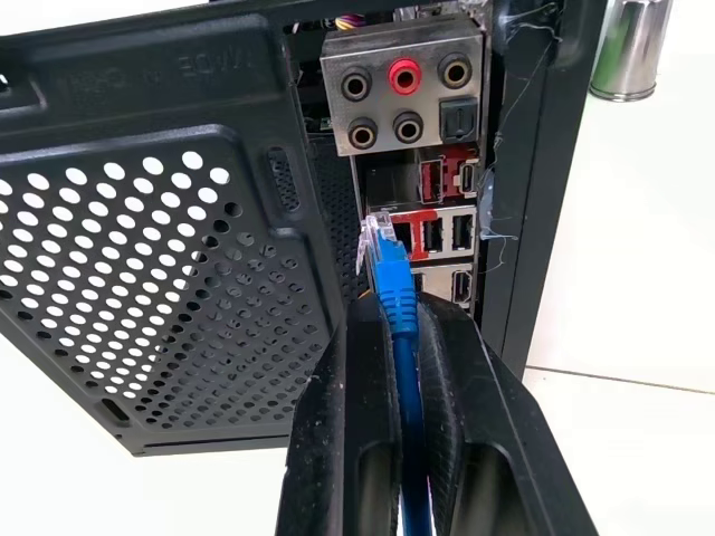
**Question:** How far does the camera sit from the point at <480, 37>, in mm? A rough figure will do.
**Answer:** From the viewpoint of this photo, the point at <480, 37> is 95 millimetres away.

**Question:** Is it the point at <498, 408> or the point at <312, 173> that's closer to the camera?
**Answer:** When the point at <498, 408> and the point at <312, 173> are compared by distance to the camera, the closer is the point at <498, 408>.

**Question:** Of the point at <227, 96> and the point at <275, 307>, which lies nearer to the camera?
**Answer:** Checking the point at <227, 96> against the point at <275, 307>, the one with less depth is the point at <227, 96>.

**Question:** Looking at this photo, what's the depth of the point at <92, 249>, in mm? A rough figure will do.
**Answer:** From the lens, the point at <92, 249> is about 128 millimetres away.

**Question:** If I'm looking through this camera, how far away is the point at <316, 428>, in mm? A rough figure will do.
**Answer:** The point at <316, 428> has a depth from the camera of 62 millimetres.

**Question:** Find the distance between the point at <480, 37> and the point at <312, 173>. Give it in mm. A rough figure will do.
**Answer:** The distance from the point at <480, 37> to the point at <312, 173> is 50 millimetres.

